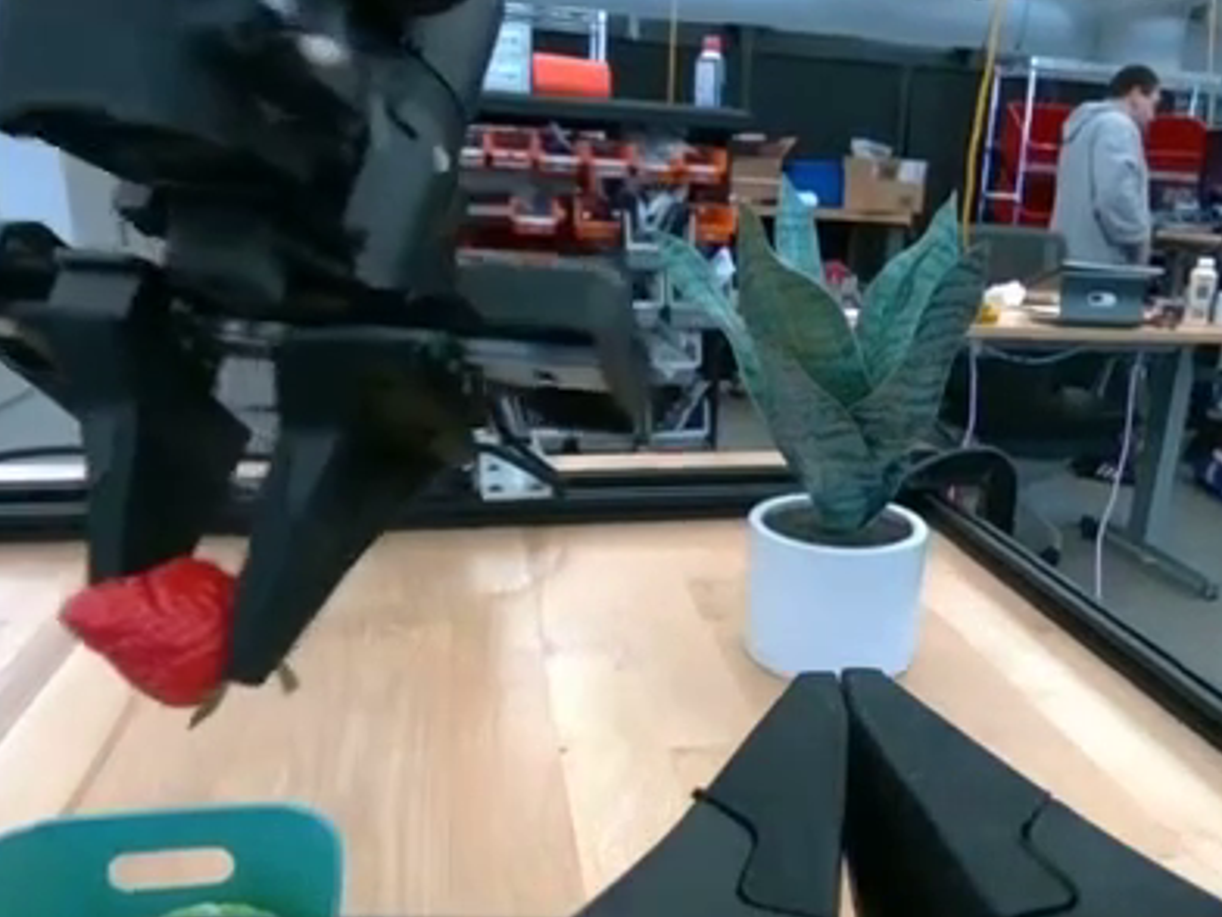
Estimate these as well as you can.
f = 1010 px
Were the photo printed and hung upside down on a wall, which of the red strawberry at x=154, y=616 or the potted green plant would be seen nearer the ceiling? the red strawberry
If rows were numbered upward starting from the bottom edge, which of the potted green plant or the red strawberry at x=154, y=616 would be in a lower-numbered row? the red strawberry
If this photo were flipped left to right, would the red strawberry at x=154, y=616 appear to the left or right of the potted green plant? right
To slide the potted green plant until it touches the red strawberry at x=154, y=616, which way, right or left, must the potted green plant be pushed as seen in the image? left
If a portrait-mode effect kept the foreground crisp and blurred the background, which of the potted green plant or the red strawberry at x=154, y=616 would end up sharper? the red strawberry
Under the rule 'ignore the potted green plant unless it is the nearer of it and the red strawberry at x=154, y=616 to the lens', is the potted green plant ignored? yes
